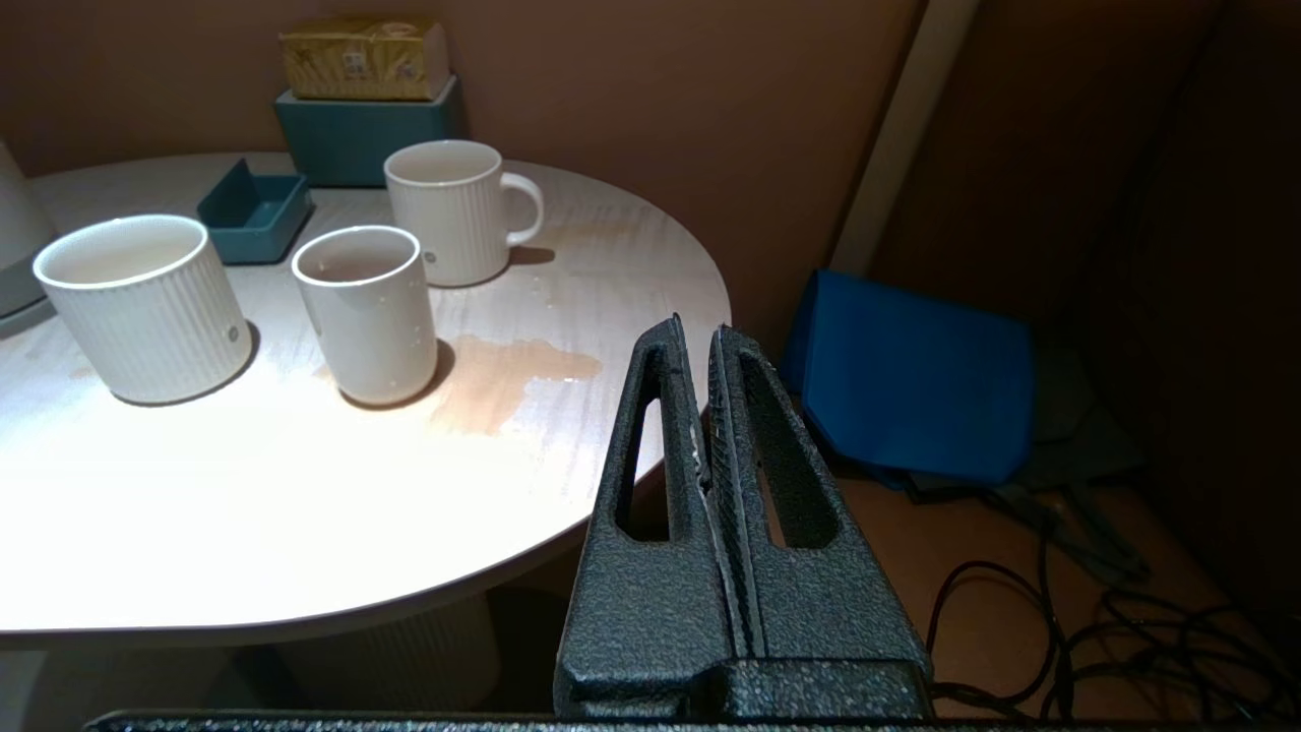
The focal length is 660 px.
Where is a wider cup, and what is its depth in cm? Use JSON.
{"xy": [143, 306], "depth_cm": 39.2}
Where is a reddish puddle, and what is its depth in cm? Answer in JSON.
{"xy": [503, 379], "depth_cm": 47.1}
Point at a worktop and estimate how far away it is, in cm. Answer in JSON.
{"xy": [306, 488], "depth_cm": 38.4}
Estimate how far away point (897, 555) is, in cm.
71.7
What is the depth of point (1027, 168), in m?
0.770
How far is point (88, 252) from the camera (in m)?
0.426
